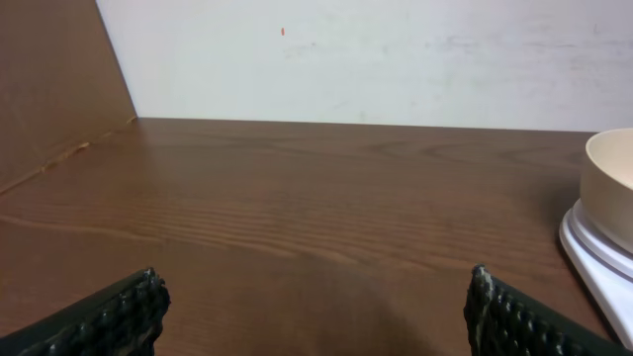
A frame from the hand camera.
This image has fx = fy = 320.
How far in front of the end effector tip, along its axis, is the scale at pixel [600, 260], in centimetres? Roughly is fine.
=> 14
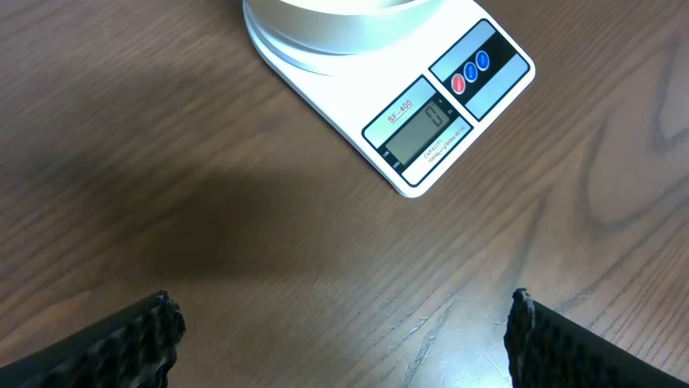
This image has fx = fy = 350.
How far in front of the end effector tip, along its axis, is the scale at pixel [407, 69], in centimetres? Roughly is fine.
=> 20
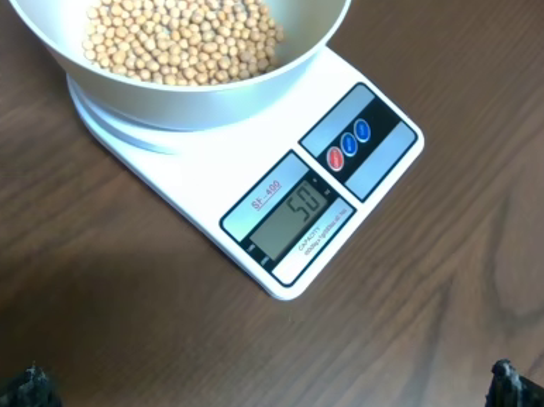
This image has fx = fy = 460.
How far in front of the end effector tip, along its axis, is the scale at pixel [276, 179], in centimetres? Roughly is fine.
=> 19
